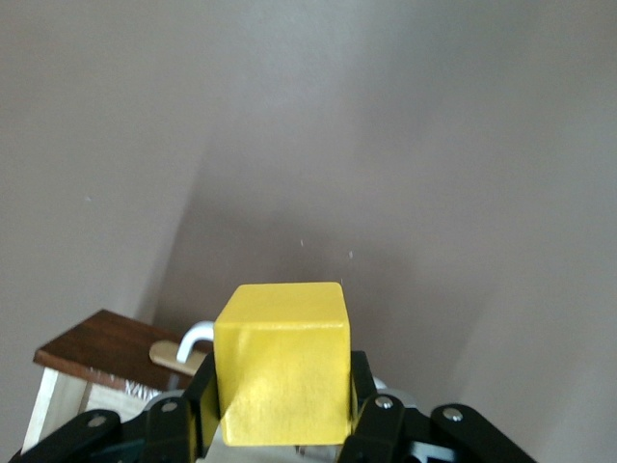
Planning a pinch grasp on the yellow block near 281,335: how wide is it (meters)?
0.048m
